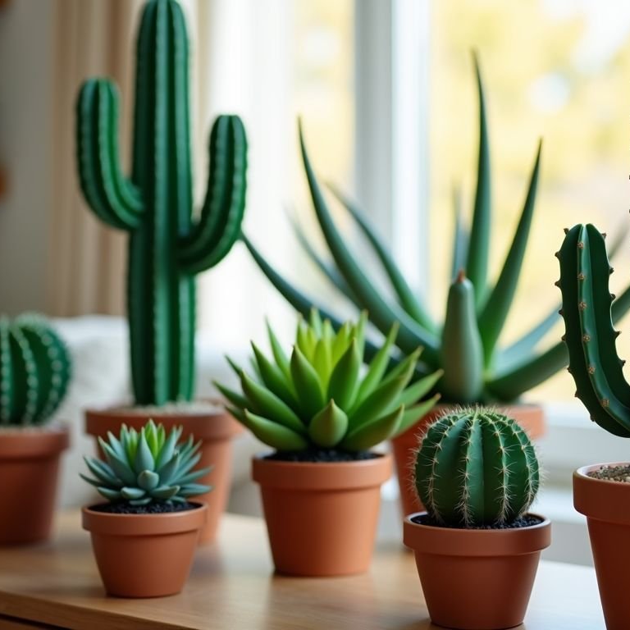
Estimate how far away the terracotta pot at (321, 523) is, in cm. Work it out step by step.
Endpoints: (251, 469), (392, 469)
True size ≈ 14.0 cm
Apparent size = 392 − 251 = 141 px
Focal length ≈ 1190 px
Depth = focal length × true size / apparent size = 1190 × 14.0 / 141 = 118.2 cm
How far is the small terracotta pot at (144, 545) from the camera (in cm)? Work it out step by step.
Endpoints: (81, 523), (204, 523)
True size ≈ 11.2 cm
Apparent size = 204 − 81 = 123 px
Depth = focal length × true size / apparent size = 1190 × 11.2 / 123 = 108.4 cm
